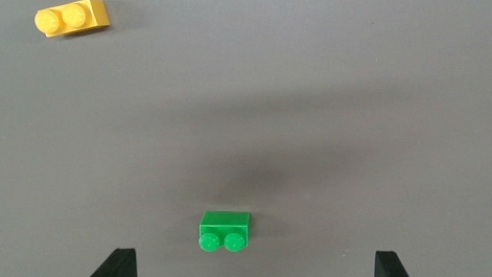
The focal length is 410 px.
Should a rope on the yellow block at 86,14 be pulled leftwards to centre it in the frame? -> no
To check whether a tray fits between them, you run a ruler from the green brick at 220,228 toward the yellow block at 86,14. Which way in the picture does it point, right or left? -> left
